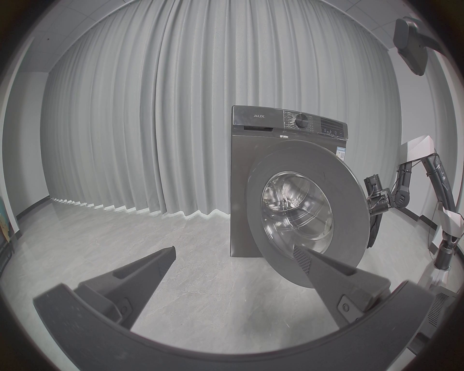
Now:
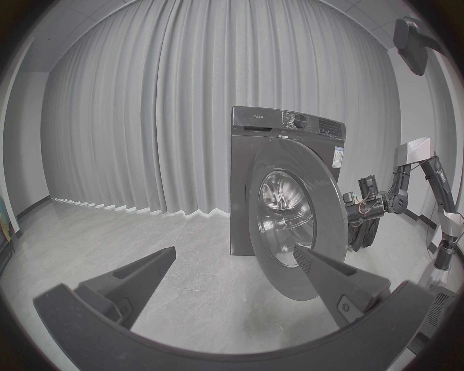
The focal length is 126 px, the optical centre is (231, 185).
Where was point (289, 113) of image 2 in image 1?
[291, 112]
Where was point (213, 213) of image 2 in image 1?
[212, 214]
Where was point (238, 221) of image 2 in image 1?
[238, 223]
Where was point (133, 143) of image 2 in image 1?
[132, 143]
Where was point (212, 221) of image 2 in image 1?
[211, 222]
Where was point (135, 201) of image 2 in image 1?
[135, 202]
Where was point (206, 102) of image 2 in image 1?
[206, 101]
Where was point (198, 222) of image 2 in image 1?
[197, 223]
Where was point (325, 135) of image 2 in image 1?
[327, 135]
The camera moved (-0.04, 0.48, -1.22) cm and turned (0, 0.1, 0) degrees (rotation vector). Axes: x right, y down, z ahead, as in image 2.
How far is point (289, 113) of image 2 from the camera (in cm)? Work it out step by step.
In image 1: (291, 112)
Lens distortion: too large to triangulate
Depth ~ 47.1 cm
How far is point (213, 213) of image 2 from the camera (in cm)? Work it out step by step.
In image 1: (212, 214)
Lens distortion: small
Corrected for the turn = (212, 214) rotated by (0, -0.1, 0) degrees = (212, 214)
Shift in x = 212 - 213 = -1 px, too small to triangulate
Depth ~ 124.5 cm
